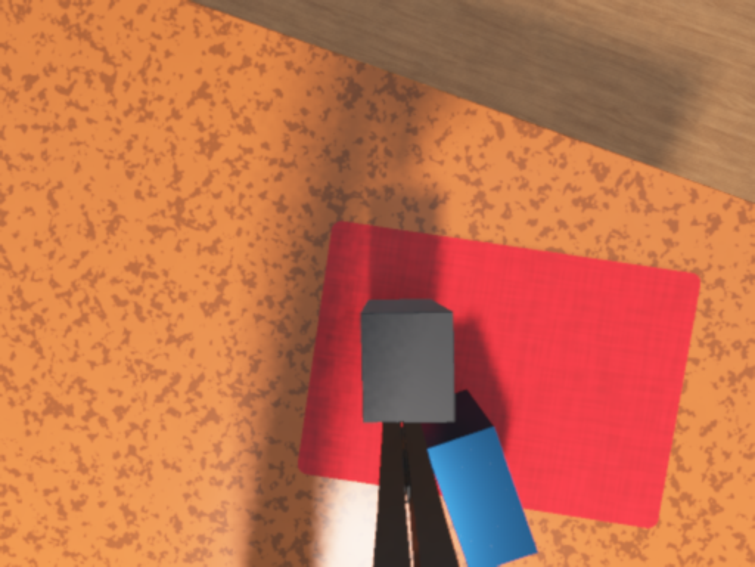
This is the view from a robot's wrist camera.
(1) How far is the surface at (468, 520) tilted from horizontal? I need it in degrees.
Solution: ~0°
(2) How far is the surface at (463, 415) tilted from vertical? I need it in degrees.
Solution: ~0°
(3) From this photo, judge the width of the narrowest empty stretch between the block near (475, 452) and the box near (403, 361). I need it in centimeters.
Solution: ~2.3 cm
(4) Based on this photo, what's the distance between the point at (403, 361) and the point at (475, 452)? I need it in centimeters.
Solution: ~8.6 cm
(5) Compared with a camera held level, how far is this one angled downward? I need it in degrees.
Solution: ~88°
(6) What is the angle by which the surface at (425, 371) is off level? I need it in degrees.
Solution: ~0°
